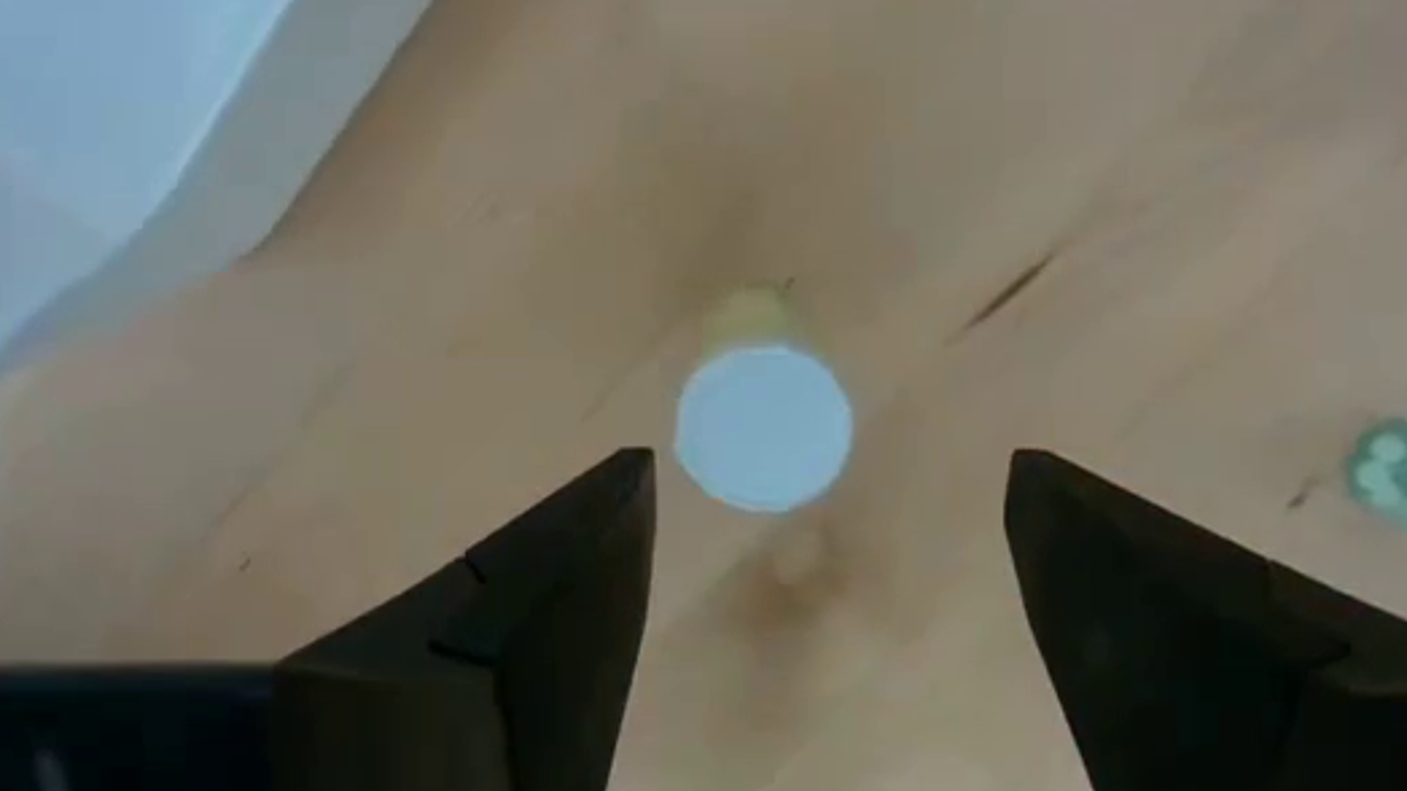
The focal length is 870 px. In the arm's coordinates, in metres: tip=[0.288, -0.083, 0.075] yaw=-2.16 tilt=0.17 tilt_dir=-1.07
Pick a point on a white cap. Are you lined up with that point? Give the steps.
White cap: at (765, 410)
Where the gripper would land: (811, 438)
Gap right in the image ≈ -0.007 m
Gap up in the image ≈ 0.004 m
Image right, in the arm's axes = (cos(yaw), sin(yaw)) = (cos(-2.16), sin(-2.16)) = (-0.556, -0.831)
Image up, in the arm's axes = (-sin(yaw), cos(yaw)) = (0.831, -0.556)
Move = gap right × image right + gap up × image up = -0.007 × (-0.556, -0.831) + 0.004 × (0.831, -0.556) = (0.007, 0.004) m
Target = tip + move = (0.288, -0.083) + (0.007, 0.004) = (0.295, -0.079) m
Distance to move = √(0.007² + 0.004²) = 0.008 m
Lined up (within 0.02 m)? 0.008 < 0.02, so yes
